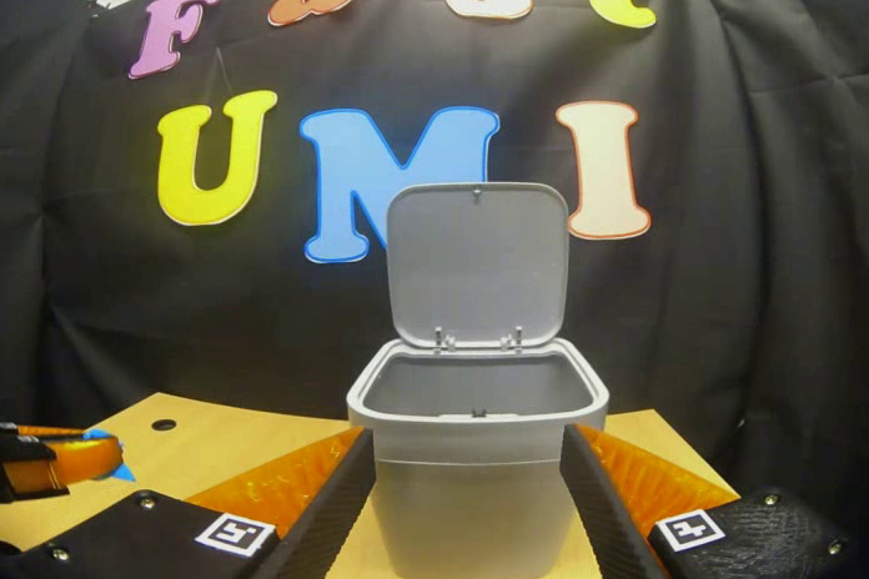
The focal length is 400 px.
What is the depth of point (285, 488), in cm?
9.0
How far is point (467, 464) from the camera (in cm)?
24.7
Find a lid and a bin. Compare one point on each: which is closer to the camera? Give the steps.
Lid: pixel (477, 262), depth ≈ 42.8 cm
Bin: pixel (470, 506), depth ≈ 25.7 cm
Compare the depths: 25.7 < 42.8
Closer to the camera: bin
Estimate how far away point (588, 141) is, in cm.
66.5
